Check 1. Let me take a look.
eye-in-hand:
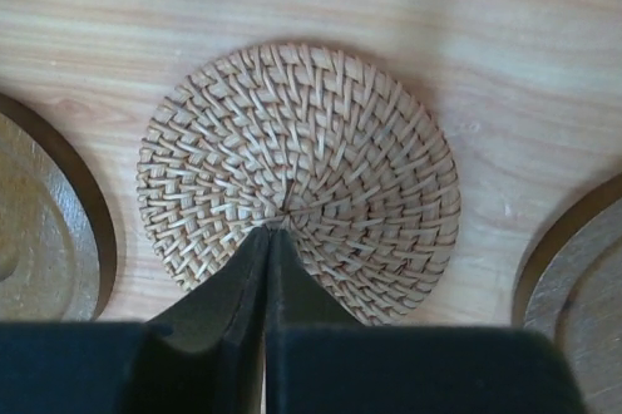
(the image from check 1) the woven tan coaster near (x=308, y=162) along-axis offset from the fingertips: 1.3 cm
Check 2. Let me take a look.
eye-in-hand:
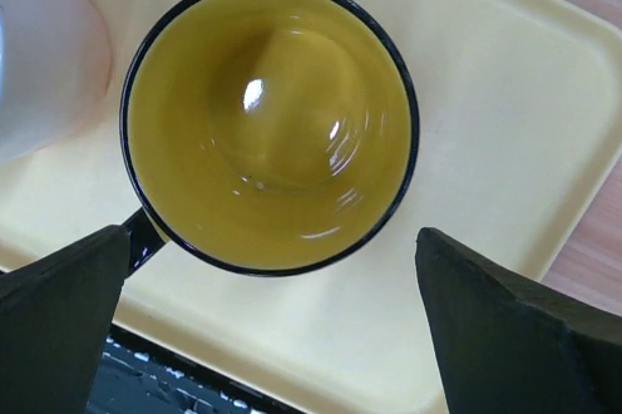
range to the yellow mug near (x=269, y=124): 22.1 cm
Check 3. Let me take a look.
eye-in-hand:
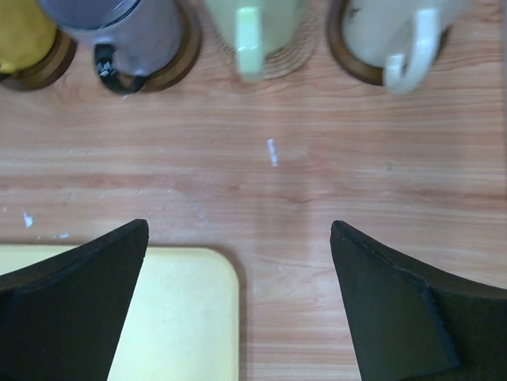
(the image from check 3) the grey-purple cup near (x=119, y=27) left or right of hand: Left
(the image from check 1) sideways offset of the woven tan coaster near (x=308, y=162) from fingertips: Right: 1.1 cm
